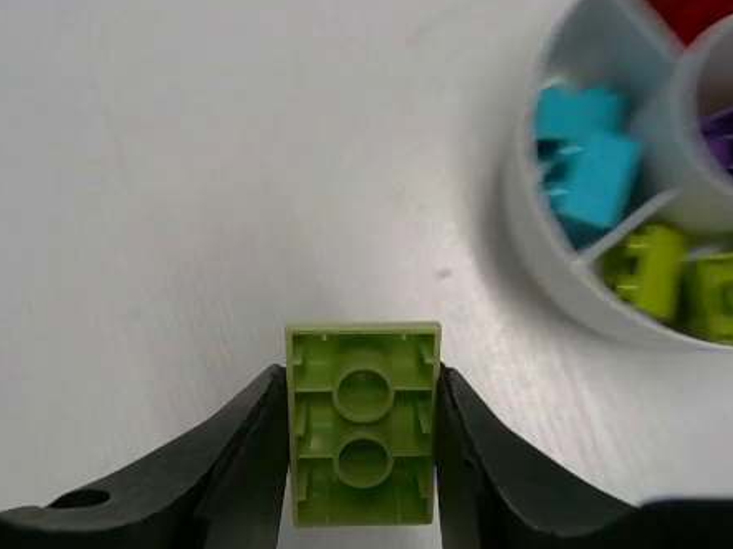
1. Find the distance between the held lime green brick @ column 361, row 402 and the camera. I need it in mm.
135
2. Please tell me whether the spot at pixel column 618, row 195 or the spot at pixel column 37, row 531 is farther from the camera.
spot at pixel column 618, row 195
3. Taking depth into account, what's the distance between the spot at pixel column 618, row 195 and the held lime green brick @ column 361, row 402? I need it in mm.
137
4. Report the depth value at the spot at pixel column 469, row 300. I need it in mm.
314
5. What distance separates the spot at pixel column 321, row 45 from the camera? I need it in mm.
341
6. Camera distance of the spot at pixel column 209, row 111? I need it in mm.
341
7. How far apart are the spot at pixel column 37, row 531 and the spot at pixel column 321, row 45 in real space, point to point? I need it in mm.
327
